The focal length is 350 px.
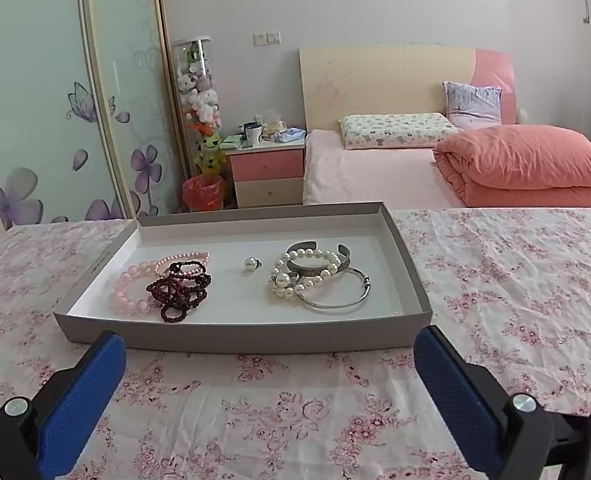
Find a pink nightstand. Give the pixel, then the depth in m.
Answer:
(266,176), 2.052 m

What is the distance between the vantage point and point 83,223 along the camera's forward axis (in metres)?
0.53

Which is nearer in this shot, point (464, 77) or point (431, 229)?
point (431, 229)

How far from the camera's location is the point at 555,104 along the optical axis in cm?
196.7

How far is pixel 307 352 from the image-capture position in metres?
0.26

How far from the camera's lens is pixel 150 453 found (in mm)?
183

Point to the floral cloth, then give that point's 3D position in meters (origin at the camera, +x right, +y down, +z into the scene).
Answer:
(283, 435), at (-0.006, 0.126, 0.199)

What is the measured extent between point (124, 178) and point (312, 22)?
149.0cm

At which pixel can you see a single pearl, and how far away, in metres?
(250,265), 0.364 metres

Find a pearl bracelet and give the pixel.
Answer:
(300, 274)

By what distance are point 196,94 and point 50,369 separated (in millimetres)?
2045

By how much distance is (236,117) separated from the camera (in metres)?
2.23

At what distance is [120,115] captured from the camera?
5.018 ft

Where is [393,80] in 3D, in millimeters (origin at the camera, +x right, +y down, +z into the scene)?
(633, -1000, 1980)

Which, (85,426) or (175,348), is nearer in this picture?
(85,426)

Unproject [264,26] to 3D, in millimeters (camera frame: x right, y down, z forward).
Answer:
(-176, -1372, 1925)

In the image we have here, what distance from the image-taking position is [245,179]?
6.802ft

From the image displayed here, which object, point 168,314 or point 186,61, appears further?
point 186,61

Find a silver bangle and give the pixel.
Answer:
(336, 297)

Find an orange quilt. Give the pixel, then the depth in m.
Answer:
(525,165), 0.989 m

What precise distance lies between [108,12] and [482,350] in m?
1.97

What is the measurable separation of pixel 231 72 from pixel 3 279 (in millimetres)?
2069

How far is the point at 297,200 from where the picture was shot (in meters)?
2.11
